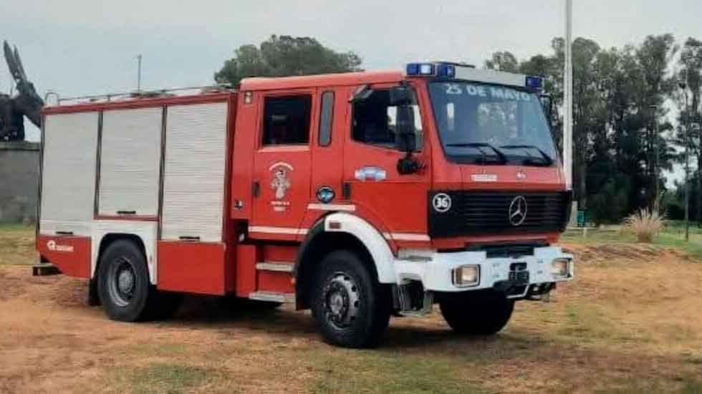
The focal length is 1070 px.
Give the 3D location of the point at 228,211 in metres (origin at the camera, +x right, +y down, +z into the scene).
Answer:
(-1.35, 0.16, 11.76)

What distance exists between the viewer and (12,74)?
3922 centimetres

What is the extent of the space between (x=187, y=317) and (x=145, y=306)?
964 mm

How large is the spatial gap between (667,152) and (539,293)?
199ft

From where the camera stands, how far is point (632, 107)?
6675cm

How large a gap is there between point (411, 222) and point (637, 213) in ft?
65.2

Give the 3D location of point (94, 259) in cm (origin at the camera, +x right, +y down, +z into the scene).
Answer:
(-318, 78, 1330)

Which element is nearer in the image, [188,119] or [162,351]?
[162,351]

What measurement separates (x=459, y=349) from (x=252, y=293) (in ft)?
7.64

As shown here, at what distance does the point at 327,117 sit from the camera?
10.8 meters

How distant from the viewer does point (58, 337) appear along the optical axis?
37.1ft

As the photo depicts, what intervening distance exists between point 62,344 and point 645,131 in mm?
59977

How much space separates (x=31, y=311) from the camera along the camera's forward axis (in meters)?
13.7

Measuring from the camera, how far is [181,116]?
12336mm

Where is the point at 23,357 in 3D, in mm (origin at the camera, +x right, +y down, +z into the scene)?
(-3023, 1484, 9906)

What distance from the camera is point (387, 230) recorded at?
10227mm

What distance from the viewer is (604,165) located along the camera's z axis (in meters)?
65.7

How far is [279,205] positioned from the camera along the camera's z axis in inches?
441

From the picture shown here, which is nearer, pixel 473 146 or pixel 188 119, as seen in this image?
pixel 473 146

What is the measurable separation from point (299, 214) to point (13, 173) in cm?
2685

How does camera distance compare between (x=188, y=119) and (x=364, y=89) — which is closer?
(x=364, y=89)
